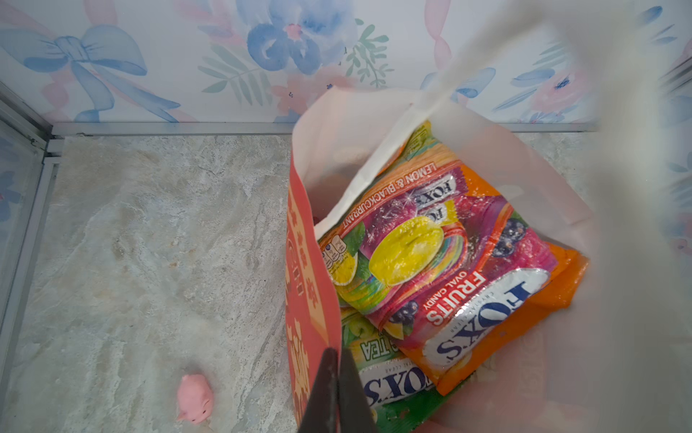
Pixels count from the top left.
[request] what's the forward distance to the green packet from the fingertips along the gripper's pointing direction
(in metres) Just the number.
[reply] 0.040
[request] What would it take, sideways and vertically, for the arm to point at the green packet, in metres? Just the number. Use signs: + is right and down.
[reply] (+0.045, +0.092)
